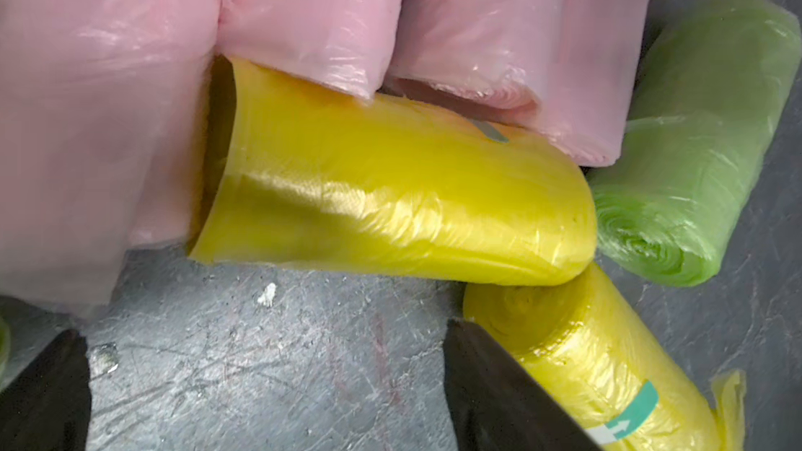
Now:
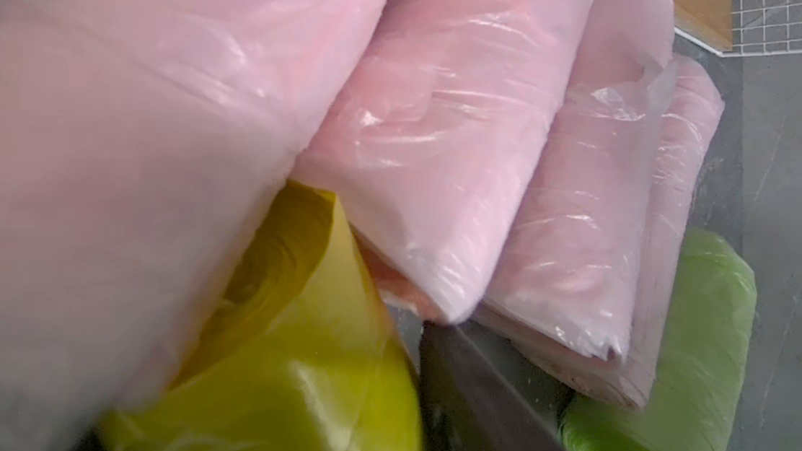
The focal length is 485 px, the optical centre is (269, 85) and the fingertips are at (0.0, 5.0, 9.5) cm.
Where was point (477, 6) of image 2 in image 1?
out of view
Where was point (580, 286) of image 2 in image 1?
[475, 34]
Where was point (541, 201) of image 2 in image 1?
out of view
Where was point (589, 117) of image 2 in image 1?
out of view
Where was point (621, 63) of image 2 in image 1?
out of view
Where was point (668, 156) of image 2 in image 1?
out of view
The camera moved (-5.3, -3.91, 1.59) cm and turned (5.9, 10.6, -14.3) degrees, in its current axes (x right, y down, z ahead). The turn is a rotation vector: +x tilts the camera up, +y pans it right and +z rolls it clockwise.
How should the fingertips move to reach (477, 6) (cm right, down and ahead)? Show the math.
Same point in image 1: out of view, so can't triangulate
Estimated depth ≈ 11.0 cm
Right of the camera = (x - centre x) * depth / focal length = (477 - 269) * 11.0 / 485 = 4.7 cm
Down from the camera = (y - centre y) * depth / focal length = (6 - 85) * 11.0 / 485 = -1.8 cm
From the fingertips = (right, down, depth) - fingertips = (4.7, -1.8, 11.0) - (0.0, 5.0, 9.5) = (4.7, -6.8, 1.5) cm
Between the fingers? no
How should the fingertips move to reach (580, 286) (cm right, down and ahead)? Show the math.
Same point in image 1: (475, 34)
Lens distortion: small
Without the rotation = (475, 34) rotated by (-5.9, -10.6, 14.3) degrees = (376, 124)
Shift in x = 376 - 580 = -204 px
Pixels from centre = 376 - 269 = 107 px
Depth = (focal length * move right - pixels from centre * move ahead) / shift = (485 * (-5.3) - 107 * 1.59) / (-204) = (-2570.5 - 170.13) / (-204) = -2740.63 / (-204) = 13.4 cm
Right of the camera ≈ 8.6 cm
Down from the camera ≈ 5.2 cm
From the fingertips = (right, down, depth) - fingertips = (8.6, 5.2, 13.4) - (0.0, 5.0, 9.5) = (8.6, 0.2, 3.9) cm
Between the fingers? no
